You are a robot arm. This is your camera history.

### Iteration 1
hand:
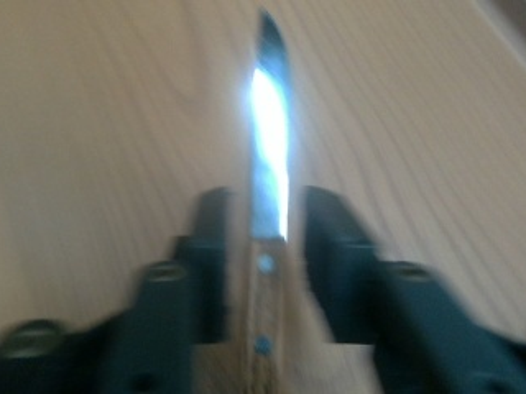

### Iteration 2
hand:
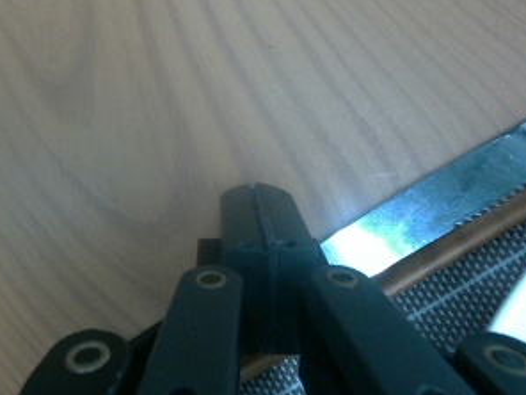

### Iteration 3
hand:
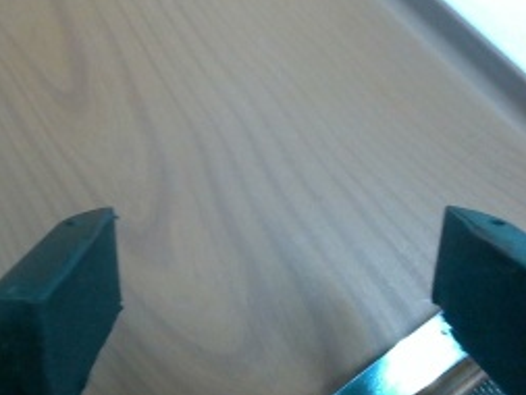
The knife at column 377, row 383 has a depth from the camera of 6 in.
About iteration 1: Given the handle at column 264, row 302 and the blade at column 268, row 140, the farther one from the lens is the blade.
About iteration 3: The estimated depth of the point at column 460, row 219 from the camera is 4 in.
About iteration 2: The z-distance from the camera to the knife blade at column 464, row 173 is 4 in.
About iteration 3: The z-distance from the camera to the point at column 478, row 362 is 3 in.
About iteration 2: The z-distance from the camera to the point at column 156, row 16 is 5 in.
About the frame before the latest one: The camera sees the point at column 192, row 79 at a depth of 5 in.
